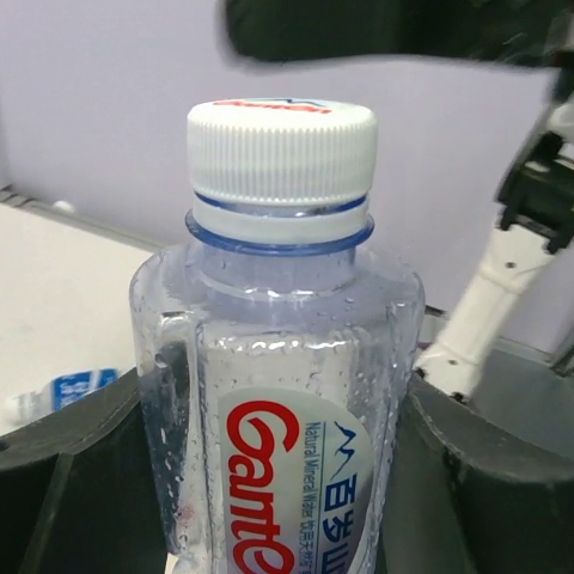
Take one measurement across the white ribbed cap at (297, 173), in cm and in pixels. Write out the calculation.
Real size: about 2.9 cm
Edges: (188, 173), (373, 173)
Size in the image = 373 - 188 = 185 px
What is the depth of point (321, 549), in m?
0.09
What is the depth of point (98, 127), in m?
0.85
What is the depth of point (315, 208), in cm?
7.7
